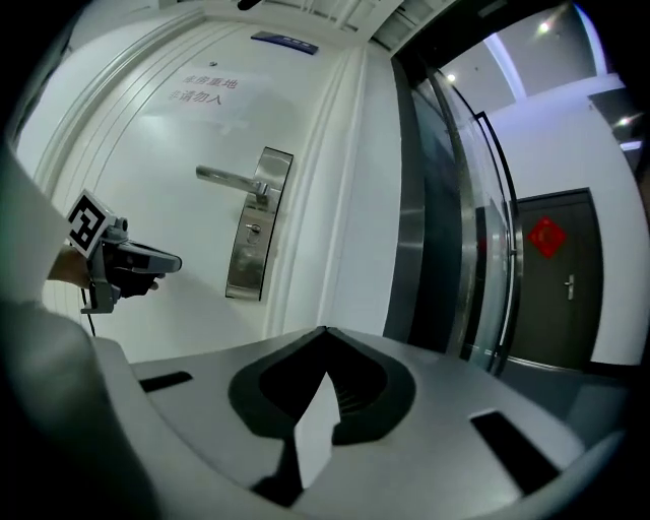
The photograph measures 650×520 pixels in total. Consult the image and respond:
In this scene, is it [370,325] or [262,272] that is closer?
[262,272]

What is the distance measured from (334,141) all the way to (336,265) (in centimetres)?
28.7

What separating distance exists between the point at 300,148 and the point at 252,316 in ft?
1.294

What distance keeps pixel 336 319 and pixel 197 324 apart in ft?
0.945

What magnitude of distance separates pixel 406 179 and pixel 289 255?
0.395 m

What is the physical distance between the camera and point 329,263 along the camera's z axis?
11.53 inches

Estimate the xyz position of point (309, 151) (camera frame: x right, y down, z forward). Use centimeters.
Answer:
(-3.9, -23.1, 30.0)

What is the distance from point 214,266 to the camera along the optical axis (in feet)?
0.848

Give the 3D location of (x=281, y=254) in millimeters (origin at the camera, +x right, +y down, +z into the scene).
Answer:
(-85, -3, 282)

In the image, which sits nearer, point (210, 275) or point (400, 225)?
point (210, 275)

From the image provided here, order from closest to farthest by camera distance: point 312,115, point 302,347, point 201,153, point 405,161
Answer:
point 302,347 < point 201,153 < point 312,115 < point 405,161

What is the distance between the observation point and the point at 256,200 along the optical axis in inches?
10.87

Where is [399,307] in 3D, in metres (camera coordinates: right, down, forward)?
(0.181, 0.127, 0.349)

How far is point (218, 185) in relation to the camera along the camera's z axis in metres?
0.261

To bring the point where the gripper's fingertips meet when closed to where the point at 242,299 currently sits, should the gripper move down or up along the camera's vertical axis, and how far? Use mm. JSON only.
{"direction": "down", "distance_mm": 32}

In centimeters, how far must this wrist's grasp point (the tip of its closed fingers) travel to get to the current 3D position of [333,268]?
19.1

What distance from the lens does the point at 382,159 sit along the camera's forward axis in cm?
38.3

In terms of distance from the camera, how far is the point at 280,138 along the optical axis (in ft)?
1.011

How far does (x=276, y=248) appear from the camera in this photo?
0.968 feet

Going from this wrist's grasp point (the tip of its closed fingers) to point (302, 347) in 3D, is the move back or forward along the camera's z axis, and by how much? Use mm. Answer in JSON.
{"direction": "back", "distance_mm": 28}

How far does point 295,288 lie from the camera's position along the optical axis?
11.01 inches

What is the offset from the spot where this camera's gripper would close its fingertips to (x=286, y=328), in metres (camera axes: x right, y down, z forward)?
(-0.069, 0.085, 0.164)

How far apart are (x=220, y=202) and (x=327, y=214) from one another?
21.8 cm

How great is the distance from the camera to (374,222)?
36.2cm

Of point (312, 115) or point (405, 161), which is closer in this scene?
point (312, 115)

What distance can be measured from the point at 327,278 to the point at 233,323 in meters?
0.212

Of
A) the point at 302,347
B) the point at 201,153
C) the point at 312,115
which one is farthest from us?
the point at 312,115
